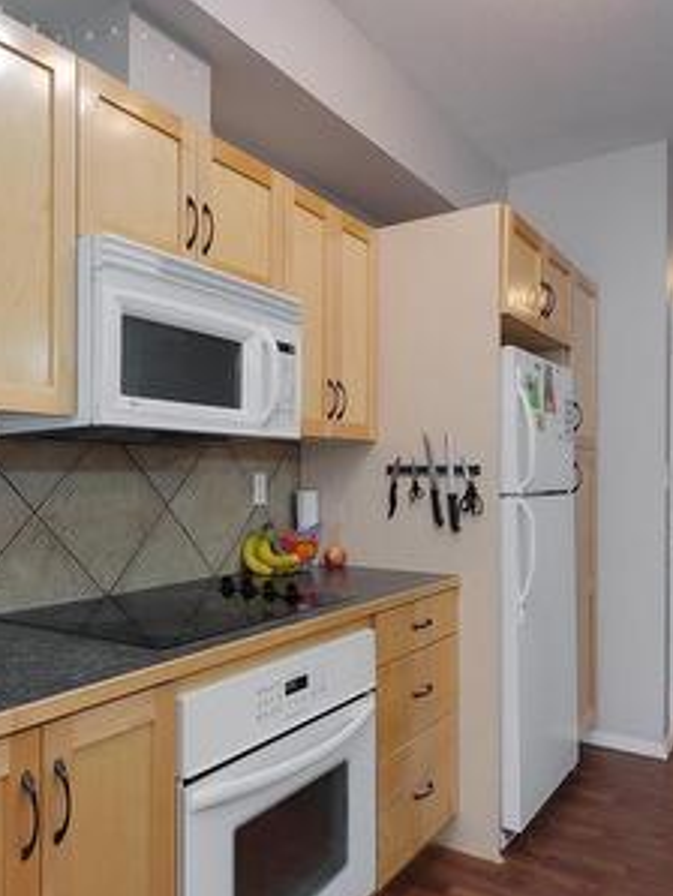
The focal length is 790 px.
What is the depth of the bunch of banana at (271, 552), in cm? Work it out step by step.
Edge pixels: (240, 559), (300, 559)
True size parallel to the image plane ≈ 18.9 cm
Size in pixels = 300 - 240 = 60 px
Depth = focal length * true size / size in pixels = 790 * 18.9 / 60 = 248.8 cm
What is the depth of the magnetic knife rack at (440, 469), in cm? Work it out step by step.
Edge pixels: (385, 468), (481, 467)
True size parallel to the image plane ≈ 30.9 cm
Size in pixels = sqrt((481 - 385)^2 + (468 - 467)^2) = 96 px
Depth = focal length * true size / size in pixels = 790 * 30.9 / 96 = 254.3 cm
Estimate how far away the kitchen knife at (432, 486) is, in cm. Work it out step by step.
Edge pixels: (429, 437), (439, 528)
True size parallel to the image plane ≈ 29.3 cm
Size in pixels = sqrt((439 - 429)^2 + (528 - 437)^2) = 92 px
Depth = focal length * true size / size in pixels = 790 * 29.3 / 92 = 251.6 cm
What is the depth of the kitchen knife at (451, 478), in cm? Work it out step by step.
Edge pixels: (453, 441), (452, 533)
True size parallel to the image plane ≈ 28.8 cm
Size in pixels = sqrt((453 - 452)^2 + (533 - 441)^2) = 92 px
Depth = focal length * true size / size in pixels = 790 * 28.8 / 92 = 247.3 cm
